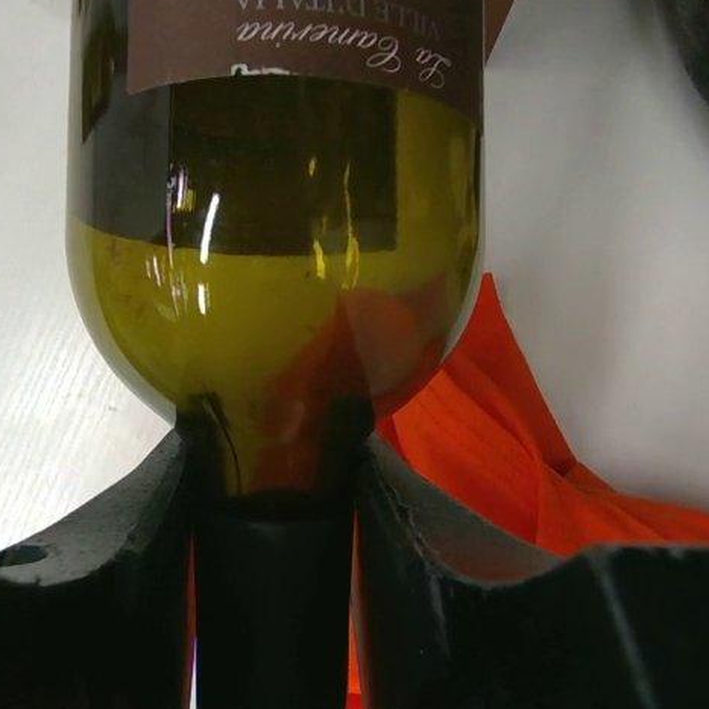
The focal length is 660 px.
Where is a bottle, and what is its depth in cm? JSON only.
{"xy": [275, 126], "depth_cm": 8.8}
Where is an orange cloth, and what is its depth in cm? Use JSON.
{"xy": [472, 433], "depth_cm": 21.0}
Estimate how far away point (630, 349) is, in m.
0.285
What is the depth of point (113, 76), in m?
0.096
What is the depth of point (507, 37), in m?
0.305
